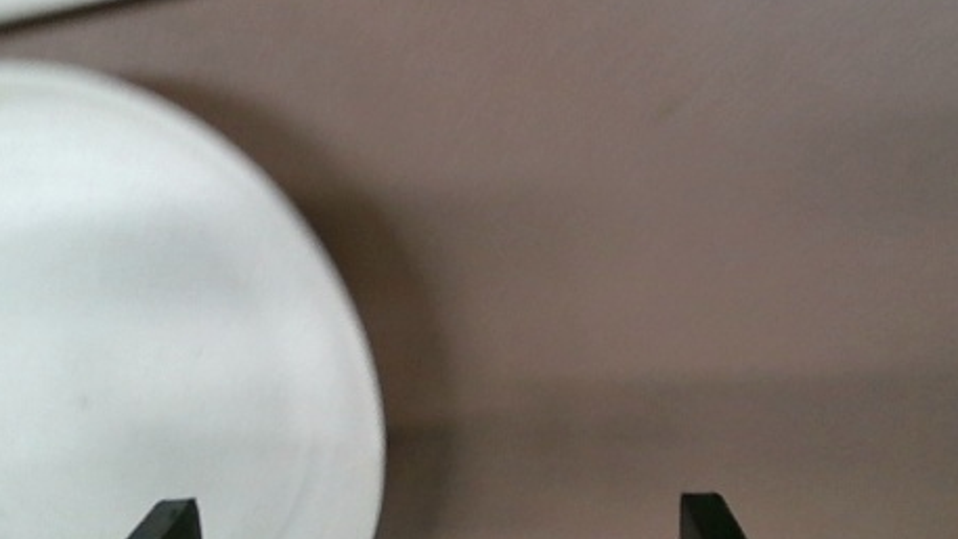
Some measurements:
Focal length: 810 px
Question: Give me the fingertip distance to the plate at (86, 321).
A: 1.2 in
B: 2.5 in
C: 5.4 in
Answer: C

